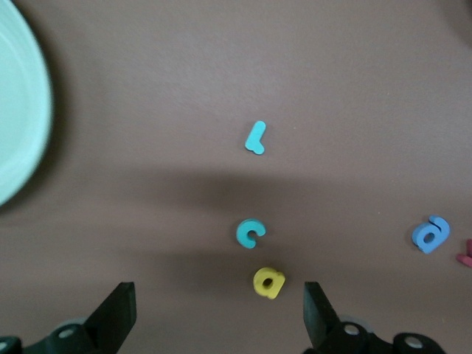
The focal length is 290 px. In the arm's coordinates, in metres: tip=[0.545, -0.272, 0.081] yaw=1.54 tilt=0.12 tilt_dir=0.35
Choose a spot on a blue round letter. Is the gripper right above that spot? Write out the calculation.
Blue round letter: at (431, 234)
Going straight down, the gripper lands at: (221, 229)
Error right in the picture ≈ 0.193 m
Error up in the picture ≈ -0.012 m
Picture right, in the arm's axes = (cos(yaw), sin(yaw)) = (cos(1.54), sin(1.54)) = (0.031, 1.000)
Picture up, in the arm's axes = (-sin(yaw), cos(yaw)) = (-1.000, 0.031)
Move = error right × picture right + error up × picture up = 0.193 × (0.031, 1.000) + (-0.012) × (-1.000, 0.031) = (0.018, 0.193) m
Target = tip + move = (0.545, -0.272) + (0.018, 0.193) = (0.563, -0.079) m
Distance to move = √(0.018² + 0.193²) = 0.194 m
Lined up (within 0.02 m)? 0.194 ≥ 0.02, so no
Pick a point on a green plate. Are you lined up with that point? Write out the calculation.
Green plate: at (19, 133)
Going straight down, the gripper lands at: (221, 229)
Error right in the picture ≈ -0.154 m
Error up in the picture ≈ 0.089 m
Picture right, in the arm's axes = (cos(yaw), sin(yaw)) = (cos(1.54), sin(1.54)) = (0.031, 1.000)
Picture up, in the arm's axes = (-sin(yaw), cos(yaw)) = (-1.000, 0.031)
Move = error right × picture right + error up × picture up = -0.154 × (0.031, 1.000) + 0.089 × (-1.000, 0.031) = (-0.094, -0.151) m
Target = tip + move = (0.545, -0.272) + (-0.094, -0.151) = (0.451, -0.423) m
Distance to move = √((-0.094)² + (-0.151)²) = 0.178 m
Lined up (within 0.02 m)? 0.178 ≥ 0.02, so no
